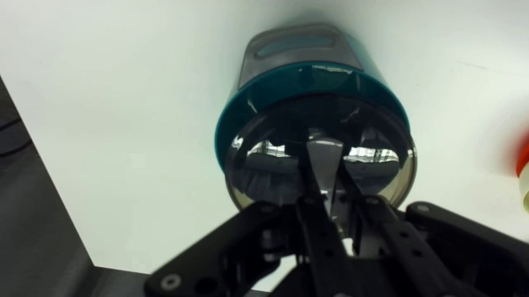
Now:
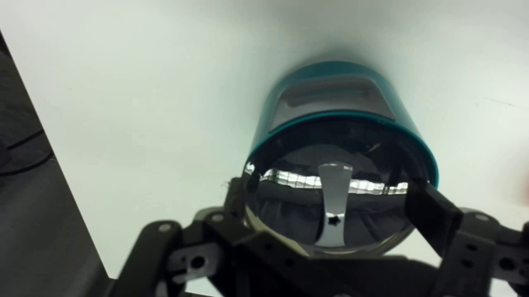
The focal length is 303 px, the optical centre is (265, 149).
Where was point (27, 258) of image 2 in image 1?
[13, 255]
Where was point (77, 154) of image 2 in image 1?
[53, 132]
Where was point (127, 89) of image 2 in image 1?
[99, 60]
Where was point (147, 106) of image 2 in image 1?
[121, 78]
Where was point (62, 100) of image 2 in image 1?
[33, 74]
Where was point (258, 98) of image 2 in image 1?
[233, 67]
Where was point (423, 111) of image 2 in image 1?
[398, 77]
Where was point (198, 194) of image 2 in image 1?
[179, 172]
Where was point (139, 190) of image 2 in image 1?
[119, 169]
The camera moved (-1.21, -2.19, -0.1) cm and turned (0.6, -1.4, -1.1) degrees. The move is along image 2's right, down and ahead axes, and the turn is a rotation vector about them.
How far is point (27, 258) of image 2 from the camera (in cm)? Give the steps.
Same point in image 1: (13, 255)
Lens distortion: small
Corrected for the turn = (13, 255) rotated by (-0.6, 1.4, 1.1) degrees = (22, 252)
Shift in y = 252 - 258 = -6 px, too small to triangulate
Depth by eye ≈ 91.8 cm
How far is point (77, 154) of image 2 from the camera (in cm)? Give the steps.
Same point in image 1: (53, 132)
Lens distortion: small
Corrected for the turn = (53, 132) rotated by (-0.6, 1.4, 1.1) degrees = (64, 132)
Shift in y = 132 - 154 = -22 px
Pixels from centre = 132 - 149 = -17 px
Depth = (focal length × move down - pixels from centre × move ahead) / shift = (303 × (-2.19) - (-17) × (-0.1)) / (-22) = (-663.57 - 1.7) / (-22) = -665.27 / (-22) = 30.2 cm
